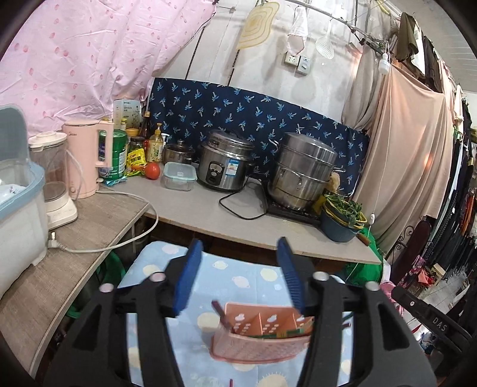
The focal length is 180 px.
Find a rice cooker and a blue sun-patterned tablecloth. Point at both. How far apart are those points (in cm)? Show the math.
Rice cooker: at (224, 165), depth ≈ 80.0 cm
Blue sun-patterned tablecloth: at (238, 277), depth ≈ 47.0 cm
Offset across the image ≈ 36.0 cm
Depth offset = 80.0 - 47.0 = 33.0 cm
Total distance = sqrt(offset across the image^2 + depth offset^2) = sqrt(36.0^2 + 33.0^2) = 48.8 cm
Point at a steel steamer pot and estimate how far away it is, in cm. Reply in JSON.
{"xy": [301, 173], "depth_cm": 72.7}
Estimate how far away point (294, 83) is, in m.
0.99
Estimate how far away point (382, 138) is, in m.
0.84
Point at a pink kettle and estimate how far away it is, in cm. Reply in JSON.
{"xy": [86, 158], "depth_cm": 41.3}
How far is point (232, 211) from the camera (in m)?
0.71
